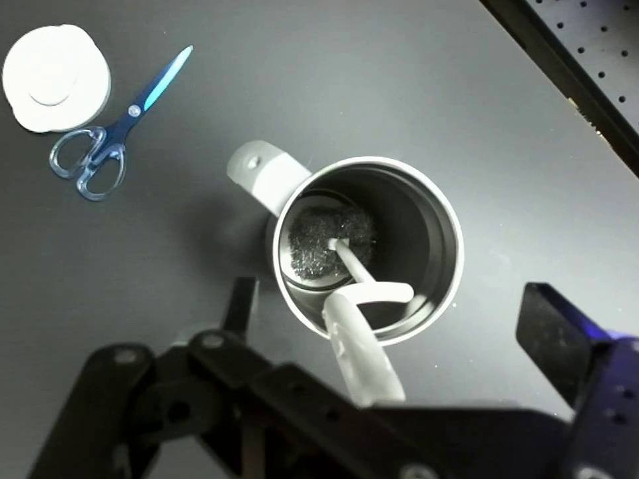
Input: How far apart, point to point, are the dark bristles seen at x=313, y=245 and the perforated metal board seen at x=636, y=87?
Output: approximately 34.4 centimeters
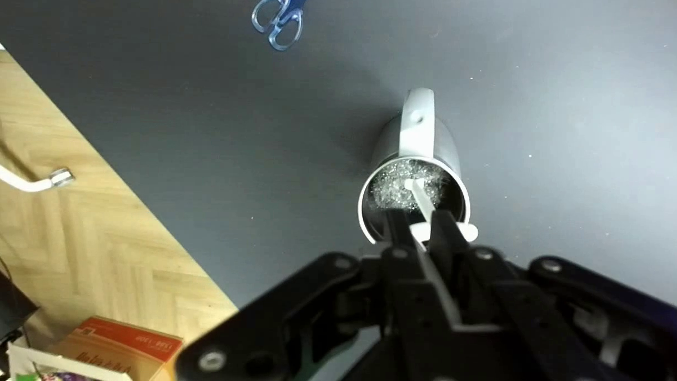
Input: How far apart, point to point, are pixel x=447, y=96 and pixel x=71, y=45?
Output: approximately 51.3 centimeters
